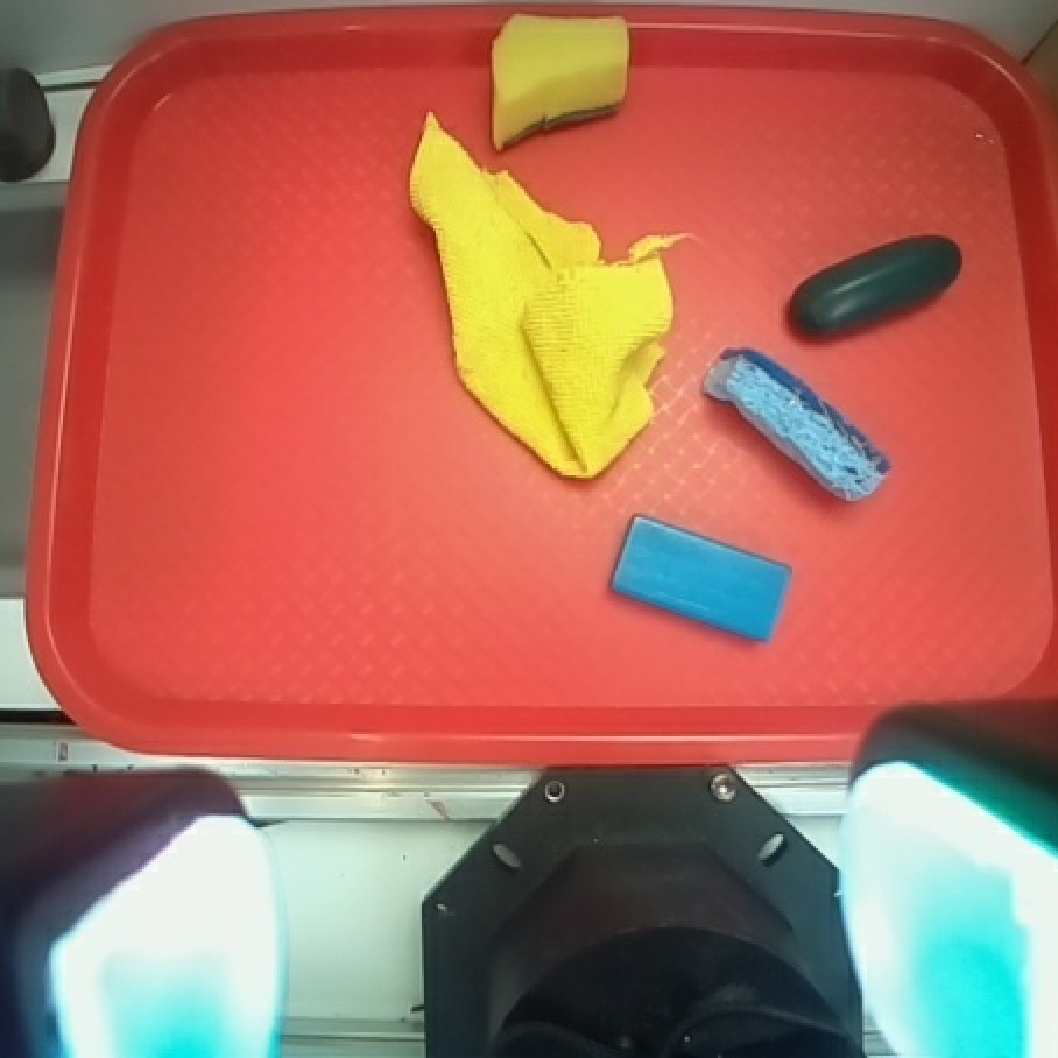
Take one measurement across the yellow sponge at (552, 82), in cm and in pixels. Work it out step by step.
Physical size ~ 5.3 cm
Edges: (492, 82), (625, 82)
Size in the image = 625 - 492 = 133 px
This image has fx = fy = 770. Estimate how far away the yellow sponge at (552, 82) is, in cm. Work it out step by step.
Depth = focal length * physical size / size in the image = 770 * 5.3 / 133 = 30.7 cm
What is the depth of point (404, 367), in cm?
30.3
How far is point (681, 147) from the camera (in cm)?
31.6
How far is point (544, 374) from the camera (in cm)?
28.5
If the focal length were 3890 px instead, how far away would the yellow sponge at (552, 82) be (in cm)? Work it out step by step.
Depth = focal length * physical size / size in the image = 3890 * 5.3 / 133 = 155.0 cm
